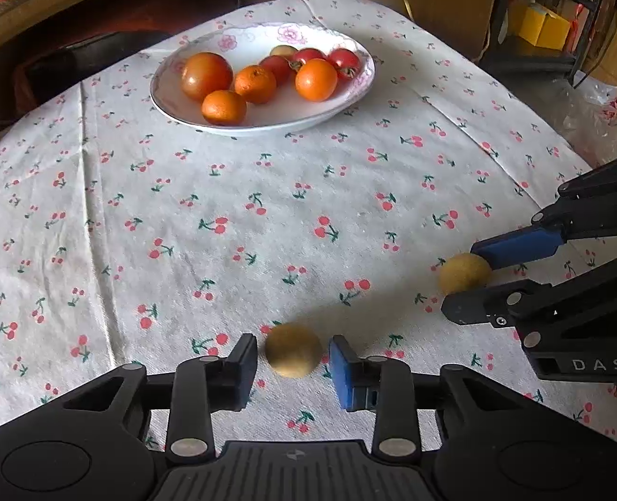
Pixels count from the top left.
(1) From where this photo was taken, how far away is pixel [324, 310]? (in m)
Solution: About 0.182 m
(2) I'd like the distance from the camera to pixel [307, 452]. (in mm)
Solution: About 58 mm
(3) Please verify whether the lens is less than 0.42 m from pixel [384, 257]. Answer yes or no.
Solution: Yes
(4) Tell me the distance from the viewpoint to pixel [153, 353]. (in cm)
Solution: About 16.5 cm
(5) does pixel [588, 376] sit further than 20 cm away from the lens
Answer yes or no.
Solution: No
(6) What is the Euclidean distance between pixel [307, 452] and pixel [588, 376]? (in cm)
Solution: About 9.7 cm
